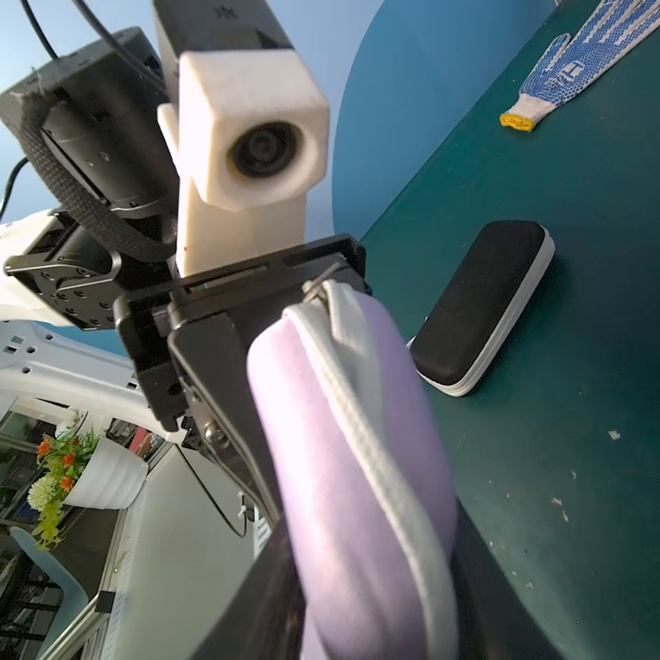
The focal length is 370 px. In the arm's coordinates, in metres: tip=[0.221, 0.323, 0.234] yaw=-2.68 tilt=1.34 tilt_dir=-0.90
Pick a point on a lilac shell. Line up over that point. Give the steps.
Lilac shell: pixel (340, 456)
Spot straight below the gripper: (620, 633)
Error right in the image ≈ 0.022 m (measured in the arm's xy plane; from this camera angle, the point appears left of the landing spot)
Error up in the image ≈ -0.002 m
Image right, in the arm's axes = (cos(yaw), sin(yaw)) = (cos(-2.68), sin(-2.68)) = (-0.895, -0.445)
Image up, in the arm's axes = (-sin(yaw), cos(yaw)) = (0.445, -0.895)
Move = error right * image right + error up * image up = 0.022 * (-0.895, -0.445) + (-0.002) * (0.445, -0.895) = (-0.021, -0.008) m
New position = tip + move = (0.221, 0.323) + (-0.021, -0.008) = (0.200, 0.315) m
Length of the move = sqrt((-0.021)^2 + (-0.008)^2) = 0.022 m
Lined up already (within 0.02 m)? 0.022 >= 0.02, so no
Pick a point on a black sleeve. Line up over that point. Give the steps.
Black sleeve: pixel (476, 308)
Spot straight below the gripper: (620, 633)
Error right in the image ≈ -0.014 m
Error up in the image ≈ 0.221 m
Image right, in the arm's axes = (cos(yaw), sin(yaw)) = (cos(-2.68), sin(-2.68)) = (-0.895, -0.445)
Image up, in the arm's axes = (-sin(yaw), cos(yaw)) = (0.445, -0.895)
Move = error right * image right + error up * image up = -0.014 * (-0.895, -0.445) + 0.221 * (0.445, -0.895) = (0.111, -0.192) m
New position = tip + move = (0.221, 0.323) + (0.111, -0.192) = (0.332, 0.131) m
Length of the move = sqrt(0.111^2 + (-0.192)^2) = 0.222 m
Lined up already (within 0.02 m)? 0.222 >= 0.02, so no
